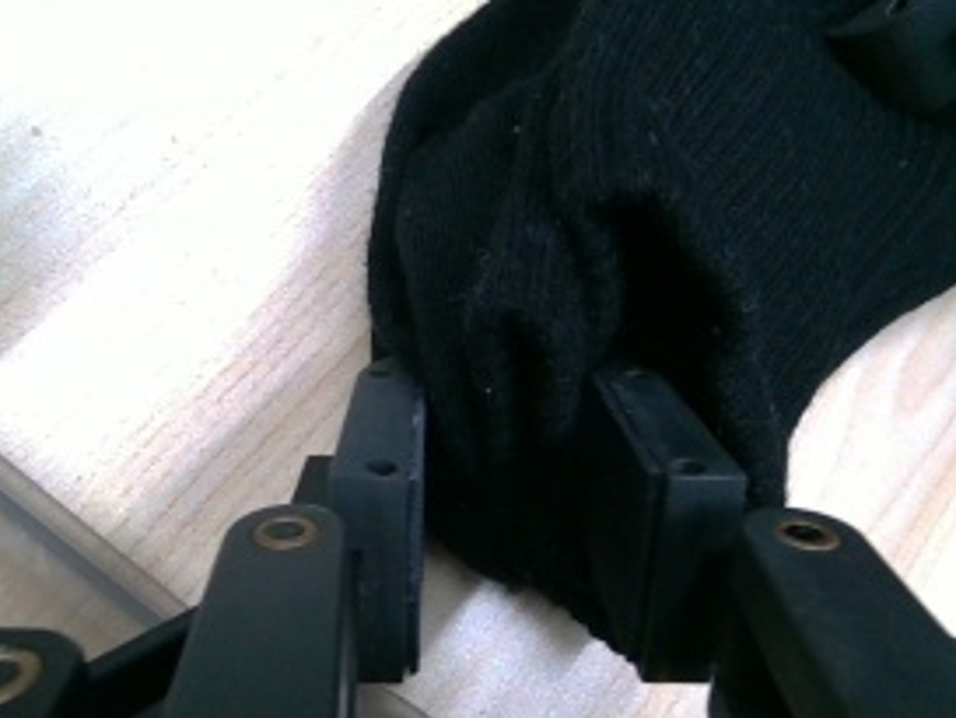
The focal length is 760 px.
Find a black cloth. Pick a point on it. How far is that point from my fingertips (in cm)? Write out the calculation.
Where the fingertips would meet: pixel (516, 470), depth ≈ 11.4 cm
Black cloth: pixel (667, 201), depth ≈ 9.0 cm
Forward = object depth − fingertip depth = 9.0 − 11.4 = -2.4 cm
Right of the fingertips ≈ 1.6 cm
Down from the fingertips ≈ -3.3 cm
Straight-line distance = √(forward² + right² + down²) = √((-2.4)² + 1.6² + (-3.3)²) = 4.4 cm
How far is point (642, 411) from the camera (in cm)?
8.6
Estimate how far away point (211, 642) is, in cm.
5.8
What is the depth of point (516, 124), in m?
0.101
